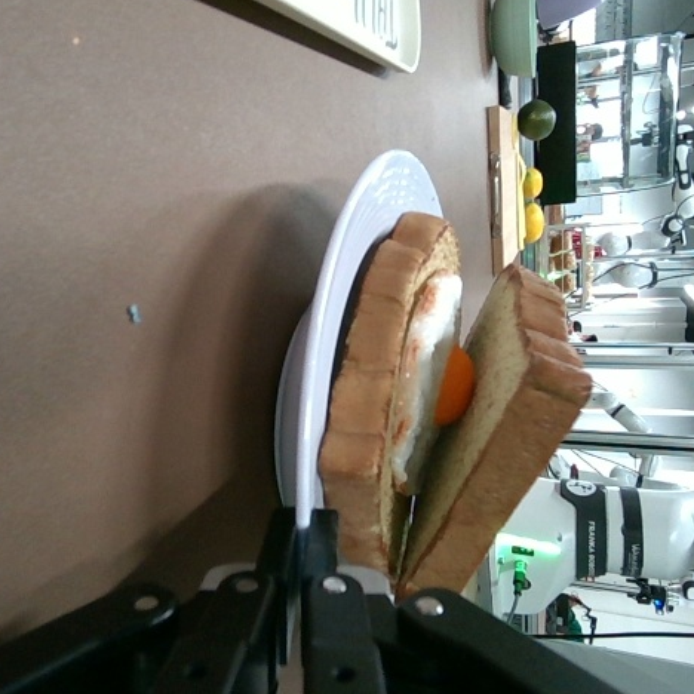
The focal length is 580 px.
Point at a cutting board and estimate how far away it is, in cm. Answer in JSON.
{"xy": [507, 226], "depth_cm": 86.9}
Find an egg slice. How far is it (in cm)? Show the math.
Location: (432, 329)
Edge pixels: (399, 490), (445, 272)
Size in pixels = √((445 - 399)² + (490 - 272)²) = 223 px
True size ≈ 8.1 cm
Distance from the camera = focal length × true size / size in pixels = 580 × 8.1 / 223 = 21.1 cm
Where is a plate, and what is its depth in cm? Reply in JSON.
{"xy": [396, 186], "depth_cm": 21.2}
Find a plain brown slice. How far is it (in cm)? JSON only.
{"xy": [418, 249], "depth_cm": 20.0}
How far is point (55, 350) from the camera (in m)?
0.12
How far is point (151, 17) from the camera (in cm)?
14.8
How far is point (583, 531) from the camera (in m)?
0.70
